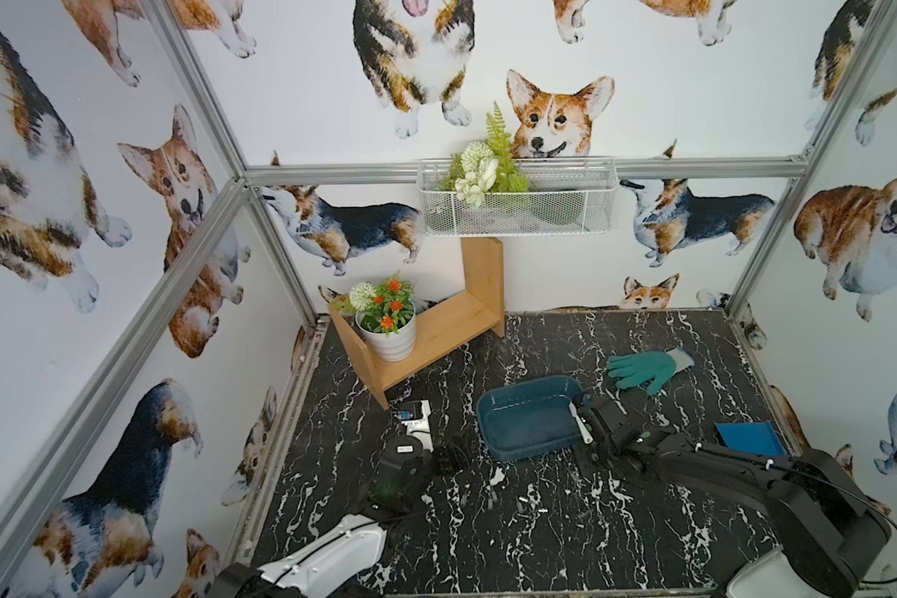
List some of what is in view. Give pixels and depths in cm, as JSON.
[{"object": "white pot with flowers", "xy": [385, 311], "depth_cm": 94.3}, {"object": "green work glove", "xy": [657, 369], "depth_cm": 110.1}, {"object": "wooden shelf", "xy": [449, 322], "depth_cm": 116.2}]
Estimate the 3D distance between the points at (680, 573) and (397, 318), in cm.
73.9
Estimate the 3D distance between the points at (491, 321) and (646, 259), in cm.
43.4
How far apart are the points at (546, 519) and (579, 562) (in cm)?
9.7
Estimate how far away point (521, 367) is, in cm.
112.3
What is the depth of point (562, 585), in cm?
80.5
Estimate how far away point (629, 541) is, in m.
0.852
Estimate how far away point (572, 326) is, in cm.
122.0
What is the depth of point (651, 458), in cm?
63.6
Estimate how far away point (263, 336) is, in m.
0.849
